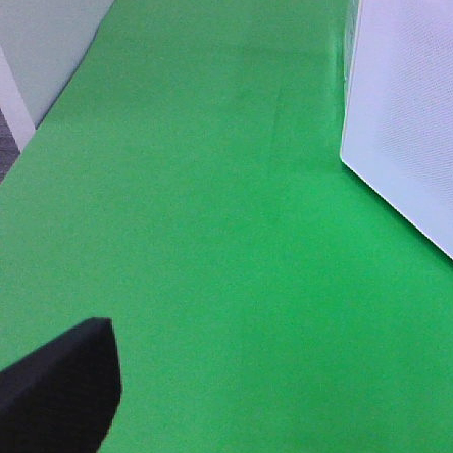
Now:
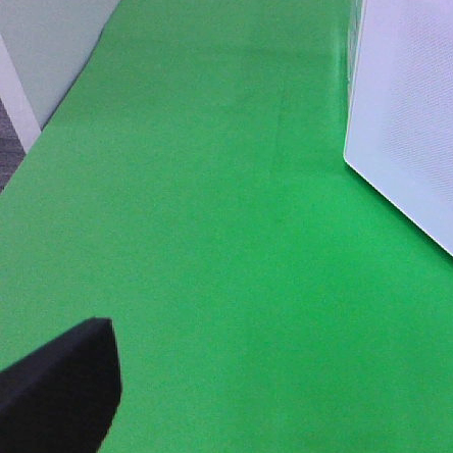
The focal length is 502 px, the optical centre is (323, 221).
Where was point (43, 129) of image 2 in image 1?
[38, 127]
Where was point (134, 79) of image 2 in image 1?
[130, 77]
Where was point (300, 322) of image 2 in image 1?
[297, 322]
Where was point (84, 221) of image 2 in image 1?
[79, 220]
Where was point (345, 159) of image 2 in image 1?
[341, 158]
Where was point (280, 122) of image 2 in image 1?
[276, 121]
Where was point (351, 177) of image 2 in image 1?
[347, 175]
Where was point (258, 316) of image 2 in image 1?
[255, 316]
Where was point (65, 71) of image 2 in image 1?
[61, 69]
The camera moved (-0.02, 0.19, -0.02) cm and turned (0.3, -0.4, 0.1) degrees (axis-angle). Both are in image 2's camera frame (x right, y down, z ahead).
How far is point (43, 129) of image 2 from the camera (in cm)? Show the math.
In image 1: (38, 127)
Lens distortion: small
Without the rotation = (38, 127) rotated by (-0.3, 0.4, -0.1) degrees = (43, 131)
Disparity in y = 131 - 129 = 2 px, too small to triangulate
Depth ≈ 58.3 cm
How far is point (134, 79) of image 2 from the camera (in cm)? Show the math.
In image 1: (130, 77)
Lens distortion: small
Without the rotation = (130, 77) rotated by (-0.3, 0.4, -0.1) degrees = (134, 81)
Disparity in y = 81 - 79 = 2 px, too small to triangulate
Depth ≈ 65.1 cm
